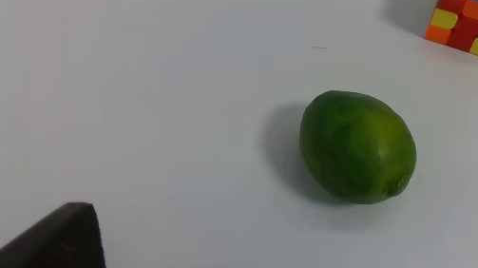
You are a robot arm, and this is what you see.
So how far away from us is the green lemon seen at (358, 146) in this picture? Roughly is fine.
Roughly 27 cm from the viewpoint.

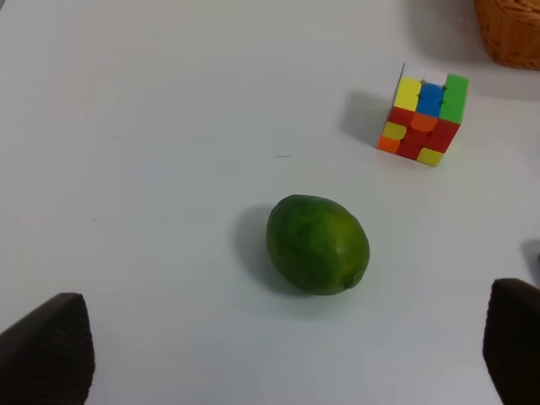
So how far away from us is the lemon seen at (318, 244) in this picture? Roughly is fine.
Roughly 25 cm from the viewpoint.

